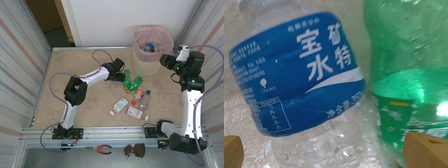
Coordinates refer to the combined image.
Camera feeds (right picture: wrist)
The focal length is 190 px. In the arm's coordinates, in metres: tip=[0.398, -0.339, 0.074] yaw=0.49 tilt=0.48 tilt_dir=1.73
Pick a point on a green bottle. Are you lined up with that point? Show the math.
Green bottle: at (418, 55)
Going straight down, the gripper lands at: (310, 117)
Offset right in the image ≈ 0.051 m
Offset up in the image ≈ 0.044 m
Image right, in the arm's axes = (cos(yaw), sin(yaw)) = (cos(0.49), sin(0.49)) = (0.882, 0.471)
Image up, in the arm's axes = (-sin(yaw), cos(yaw)) = (-0.471, 0.882)
Move = offset right * image right + offset up * image up = 0.051 * (0.882, 0.471) + 0.044 * (-0.471, 0.882) = (0.024, 0.063) m
Goal = tip + move = (0.398, -0.339) + (0.024, 0.063) = (0.422, -0.276) m
Length of the move = sqrt(0.024^2 + 0.063^2) = 0.067 m
Lined up (within 0.02 m)? 0.067 >= 0.02, so no
